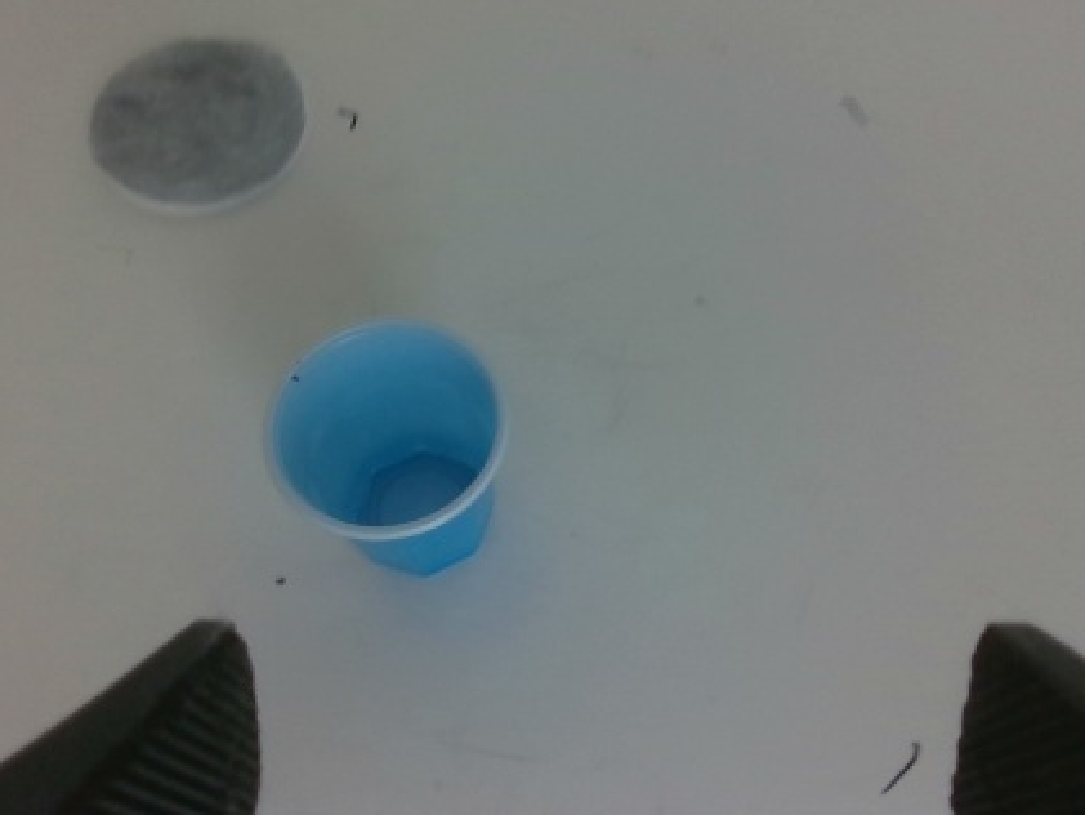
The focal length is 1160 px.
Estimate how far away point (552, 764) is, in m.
0.373
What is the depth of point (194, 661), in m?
0.102
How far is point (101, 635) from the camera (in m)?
0.390
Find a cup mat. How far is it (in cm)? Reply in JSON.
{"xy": [194, 119], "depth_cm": 46.4}
